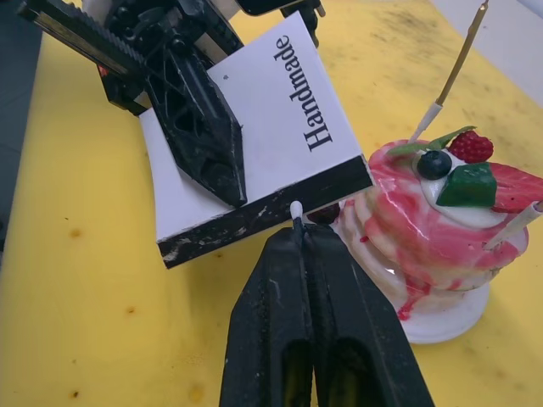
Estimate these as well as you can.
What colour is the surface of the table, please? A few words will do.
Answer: Yellow with some darker spots
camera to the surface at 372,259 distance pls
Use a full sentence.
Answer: The camera's distance to the surface at 372,259 comes out to 176mm.
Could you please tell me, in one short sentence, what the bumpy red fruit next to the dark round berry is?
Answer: It is a raspberry.
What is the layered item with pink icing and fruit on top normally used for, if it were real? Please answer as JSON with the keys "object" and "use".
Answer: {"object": "cake", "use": "eating as a dessert, often at celebrations"}
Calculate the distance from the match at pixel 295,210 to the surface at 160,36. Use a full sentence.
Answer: The actual distance between the match at pixel 295,210 and the surface at 160,36 is close to 97mm.
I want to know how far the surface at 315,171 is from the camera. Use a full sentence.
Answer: The range from the camera to the surface at 315,171 is 113mm.
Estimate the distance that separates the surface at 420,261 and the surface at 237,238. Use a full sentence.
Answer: Measured point to point, the surface at 420,261 and the surface at 237,238 are 89mm apart.
